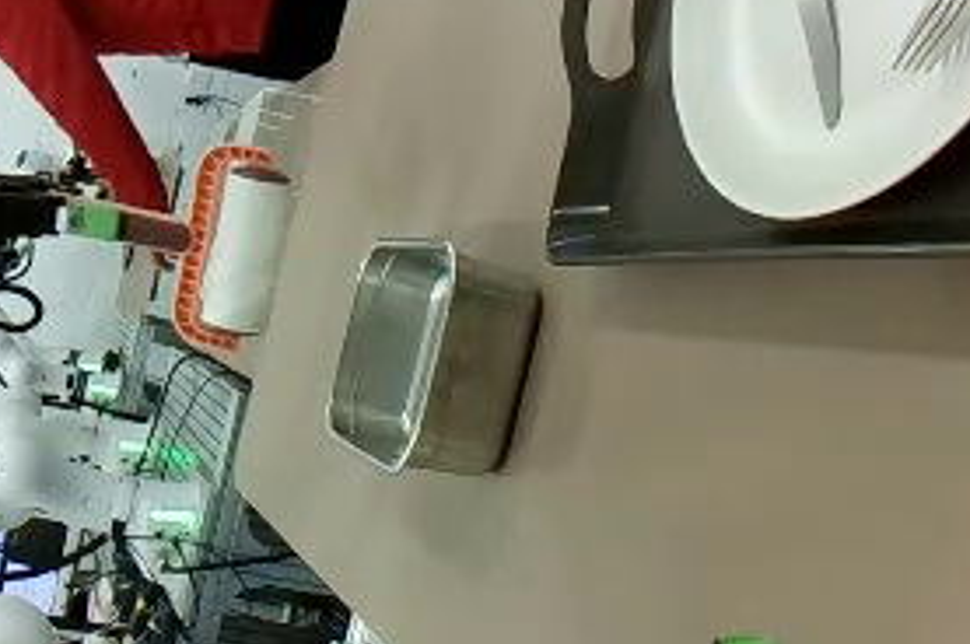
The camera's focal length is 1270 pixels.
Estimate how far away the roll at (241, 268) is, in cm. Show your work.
Physical size ~ 10.7 cm
Edges: (228, 326), (265, 166)
Size in pixels = sqrt((265 - 228)**2 + (326 - 166)**2) = 164 px
Distance from the camera = focal length * physical size / size in pixels = 1270 * 10.7 / 164 = 82.9 cm
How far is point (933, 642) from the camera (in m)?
0.348
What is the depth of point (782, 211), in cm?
43.2
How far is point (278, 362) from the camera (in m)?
1.229
